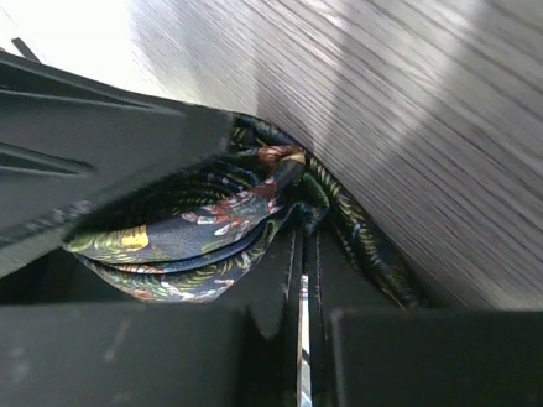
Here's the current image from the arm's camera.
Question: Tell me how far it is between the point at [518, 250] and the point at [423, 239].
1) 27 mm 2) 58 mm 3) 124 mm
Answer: 1) 27 mm

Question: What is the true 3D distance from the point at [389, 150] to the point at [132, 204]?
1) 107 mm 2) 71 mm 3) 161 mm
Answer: 2) 71 mm

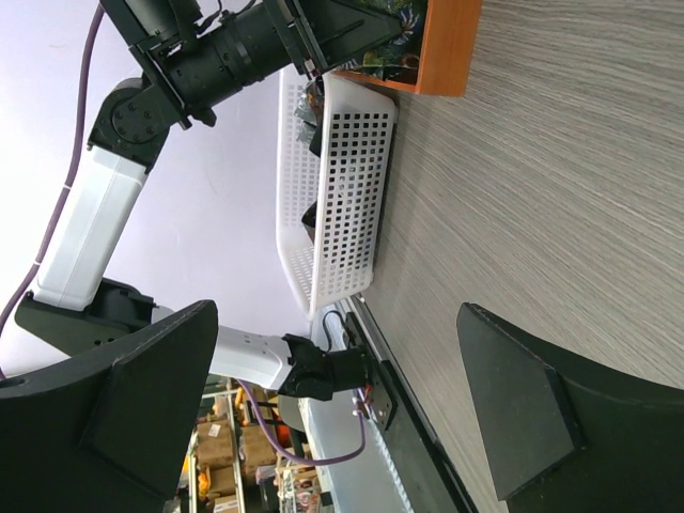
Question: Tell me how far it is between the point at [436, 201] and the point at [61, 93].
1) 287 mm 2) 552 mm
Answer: 2) 552 mm

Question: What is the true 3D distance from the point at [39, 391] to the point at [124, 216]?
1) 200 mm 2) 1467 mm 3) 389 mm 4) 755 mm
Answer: 3) 389 mm

